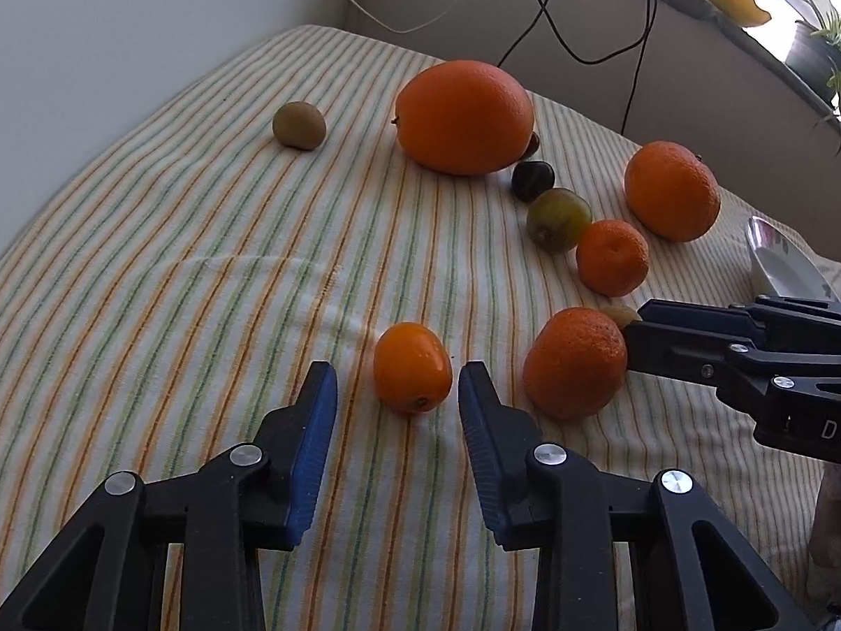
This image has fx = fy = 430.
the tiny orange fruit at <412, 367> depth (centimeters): 11.9
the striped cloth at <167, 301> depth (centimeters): 13.2
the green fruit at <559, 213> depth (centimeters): 20.0
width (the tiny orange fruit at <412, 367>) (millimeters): 22
